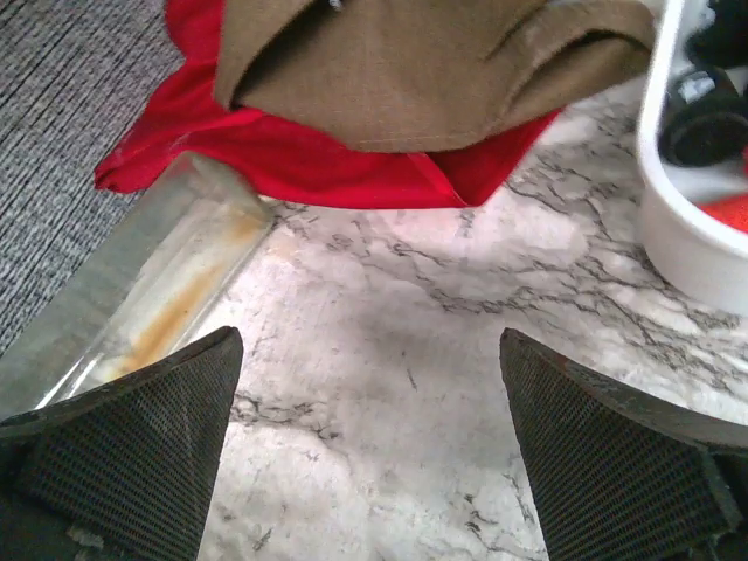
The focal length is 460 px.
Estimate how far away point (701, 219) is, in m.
0.138
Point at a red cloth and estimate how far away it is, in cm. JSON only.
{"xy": [292, 163], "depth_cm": 27.1}
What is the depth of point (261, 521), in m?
0.200
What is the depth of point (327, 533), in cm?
18.9
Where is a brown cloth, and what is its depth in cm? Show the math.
Position in the image: (386, 75)
Edges: (216, 75), (635, 75)
Size in the image = 635 - 216 = 419 px
True size ≈ 24.0 cm
Depth = focal length * true size / size in the image = 460 * 24.0 / 419 = 26.3 cm
